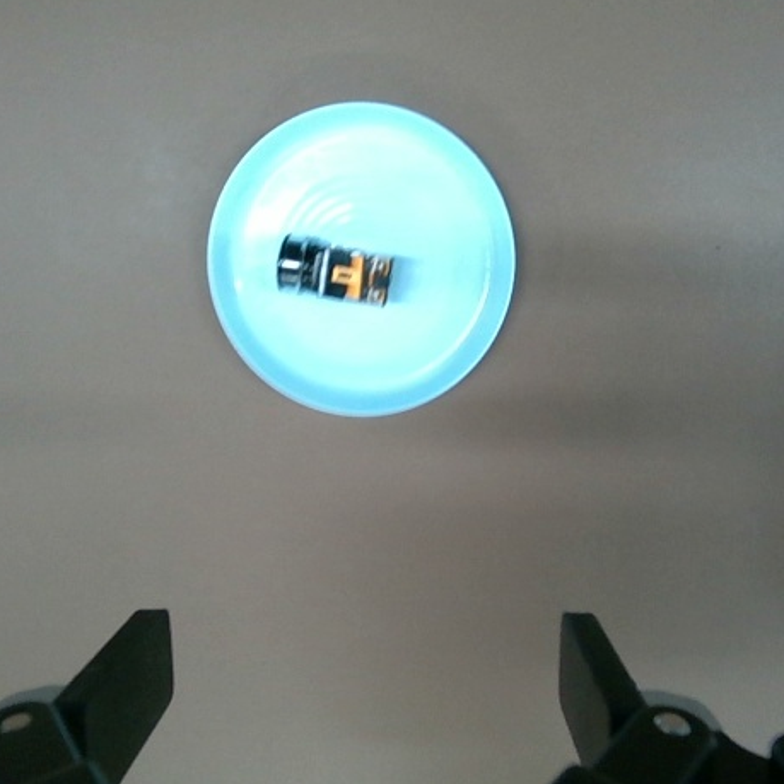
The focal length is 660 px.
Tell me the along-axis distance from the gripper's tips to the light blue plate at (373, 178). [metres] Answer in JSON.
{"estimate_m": 0.250}

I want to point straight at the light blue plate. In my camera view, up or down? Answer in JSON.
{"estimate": "up"}

